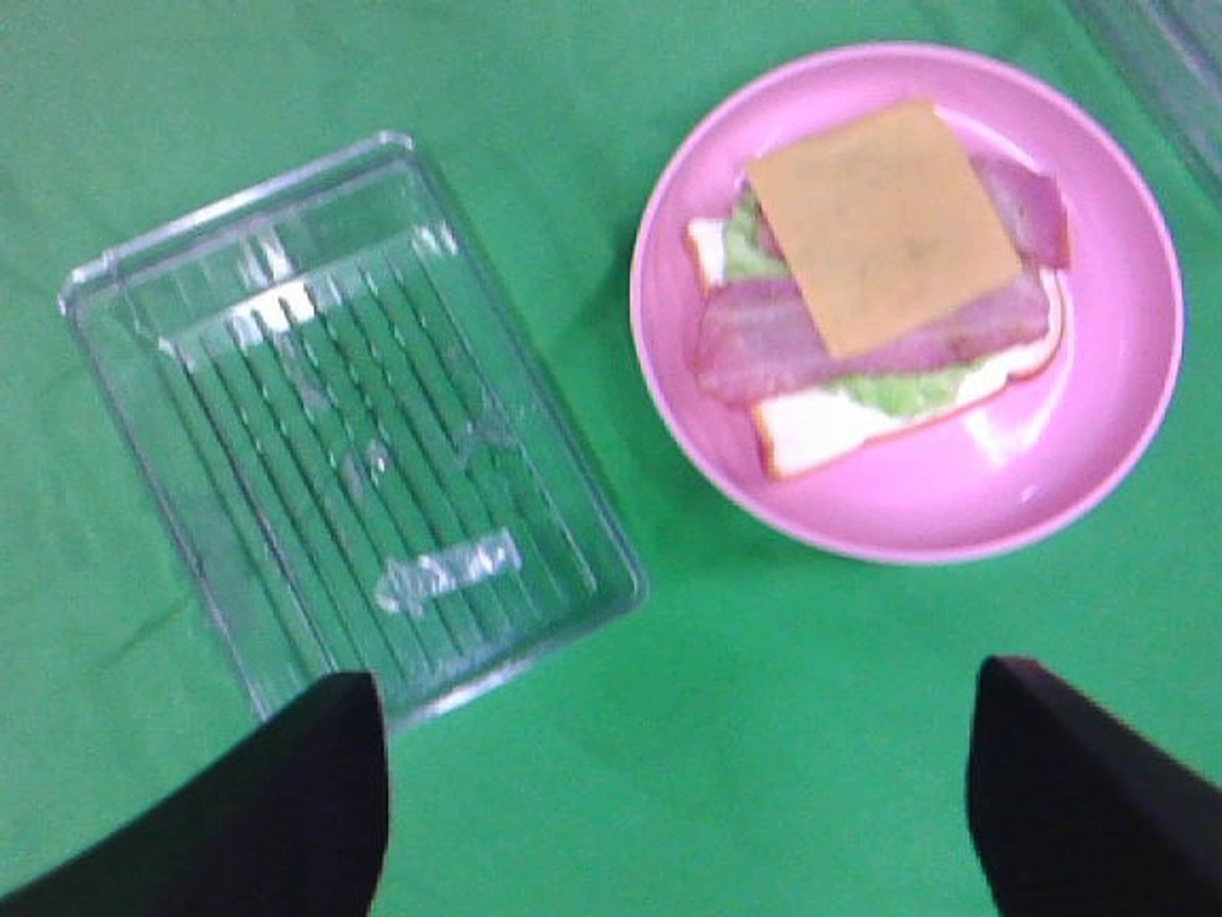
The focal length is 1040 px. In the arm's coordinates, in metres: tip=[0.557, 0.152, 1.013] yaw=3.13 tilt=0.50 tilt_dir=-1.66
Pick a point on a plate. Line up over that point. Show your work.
Plate: pixel (989, 478)
Where the gripper would land: (622, 643)
Gap right in the picture ≈ 0.141 m
Gap up in the picture ≈ 0.067 m
Picture right, in the arm's axes = (cos(yaw), sin(yaw)) = (cos(3.13), sin(3.13)) = (-1.000, 0.012)
Picture up, in the arm's axes = (-sin(yaw), cos(yaw)) = (-0.012, -1.000)
Move = gap right × picture right + gap up × picture up = 0.141 × (-1.000, 0.012) + 0.067 × (-0.012, -1.000) = (-0.142, -0.065) m
Goal = tip + move = (0.557, 0.152) + (-0.142, -0.065) = (0.415, 0.087) m
Length of the move = √((-0.142)² + (-0.065)²) = 0.156 m
Lined up before moving (within 0.02 m)? 0.156 ≥ 0.02, so no
